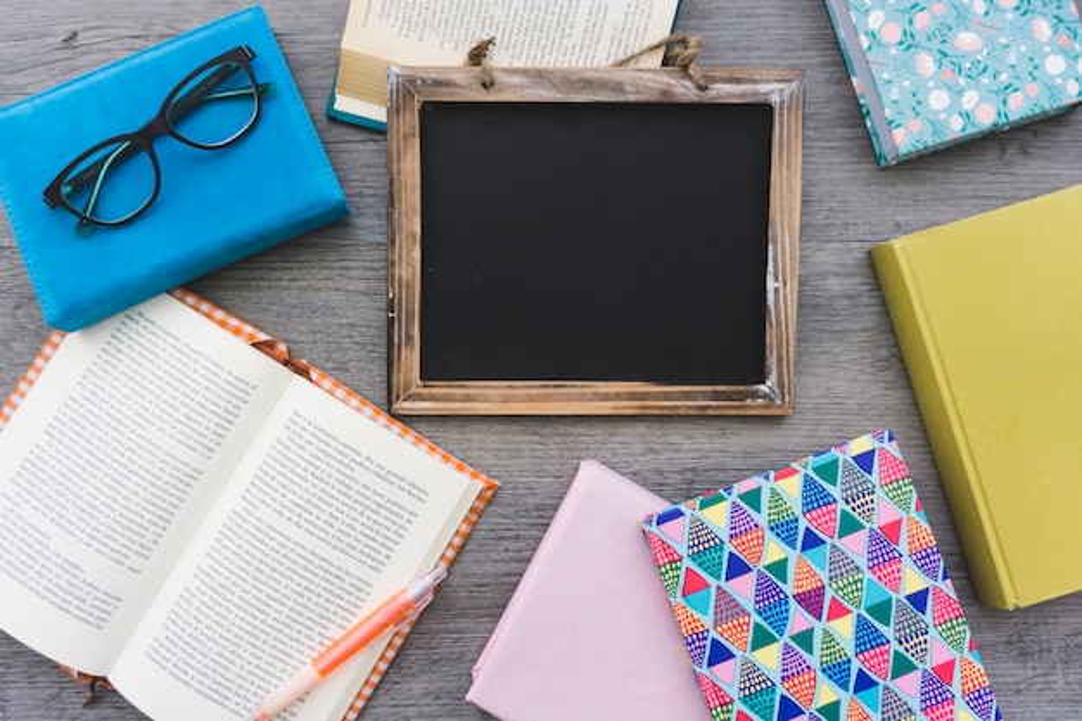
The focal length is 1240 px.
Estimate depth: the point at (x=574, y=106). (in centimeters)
around 73.3 cm
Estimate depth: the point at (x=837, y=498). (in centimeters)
around 72.2 cm
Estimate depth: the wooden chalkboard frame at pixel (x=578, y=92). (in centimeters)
around 72.9 cm
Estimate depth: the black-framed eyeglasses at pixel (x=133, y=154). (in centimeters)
around 71.7 cm
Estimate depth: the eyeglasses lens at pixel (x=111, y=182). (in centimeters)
around 71.6 cm
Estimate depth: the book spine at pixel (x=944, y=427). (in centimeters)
around 74.2 cm
